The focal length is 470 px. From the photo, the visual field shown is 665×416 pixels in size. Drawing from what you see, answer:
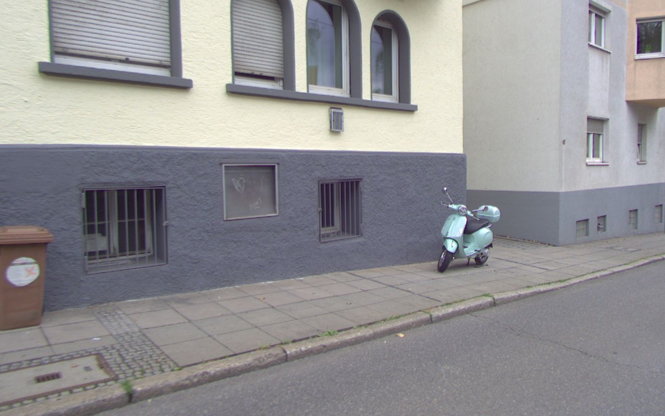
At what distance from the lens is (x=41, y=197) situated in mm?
4916

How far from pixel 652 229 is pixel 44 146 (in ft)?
63.0

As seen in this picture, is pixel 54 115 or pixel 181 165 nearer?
pixel 54 115

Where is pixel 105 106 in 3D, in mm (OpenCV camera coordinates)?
(-2600, -1115, 5374)

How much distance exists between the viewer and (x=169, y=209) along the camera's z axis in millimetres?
5808

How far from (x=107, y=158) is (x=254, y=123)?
2017 mm

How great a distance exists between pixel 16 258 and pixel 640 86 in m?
17.2

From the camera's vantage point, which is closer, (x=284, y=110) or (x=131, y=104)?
(x=131, y=104)

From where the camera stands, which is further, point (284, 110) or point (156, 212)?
point (284, 110)

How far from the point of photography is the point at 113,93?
5413mm

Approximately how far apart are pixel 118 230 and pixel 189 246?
2.79 ft

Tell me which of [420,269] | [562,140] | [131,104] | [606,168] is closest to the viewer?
[131,104]

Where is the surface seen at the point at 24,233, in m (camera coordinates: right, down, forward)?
(-2.87, 0.23, 4.41)

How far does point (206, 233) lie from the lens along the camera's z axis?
612 cm

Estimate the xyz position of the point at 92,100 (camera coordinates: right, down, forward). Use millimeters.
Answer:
(-2709, -1166, 5282)

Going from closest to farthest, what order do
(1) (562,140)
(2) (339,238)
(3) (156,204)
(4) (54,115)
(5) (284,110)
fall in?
(4) (54,115) < (3) (156,204) < (5) (284,110) < (2) (339,238) < (1) (562,140)

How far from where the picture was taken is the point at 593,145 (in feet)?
46.2

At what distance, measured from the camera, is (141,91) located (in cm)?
562

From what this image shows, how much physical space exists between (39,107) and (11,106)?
252 millimetres

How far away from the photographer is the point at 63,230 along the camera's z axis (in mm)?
5075

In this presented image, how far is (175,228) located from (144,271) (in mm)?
604

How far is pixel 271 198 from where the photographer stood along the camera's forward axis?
6.81 meters

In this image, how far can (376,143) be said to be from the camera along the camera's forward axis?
8.16 metres
